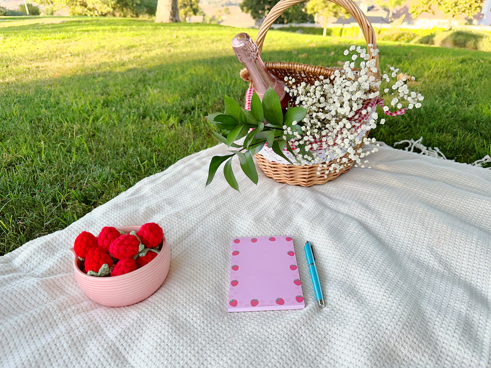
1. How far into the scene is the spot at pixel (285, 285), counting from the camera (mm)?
That's 657 mm.
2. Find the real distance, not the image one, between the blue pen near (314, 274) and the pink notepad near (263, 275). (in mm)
Around 86 mm, point to point.
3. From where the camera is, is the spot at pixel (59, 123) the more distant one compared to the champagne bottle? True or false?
True
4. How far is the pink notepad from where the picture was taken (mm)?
About 682 mm.
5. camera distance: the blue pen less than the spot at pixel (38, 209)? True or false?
True
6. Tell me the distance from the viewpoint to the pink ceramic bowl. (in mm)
I'd say 595 mm.
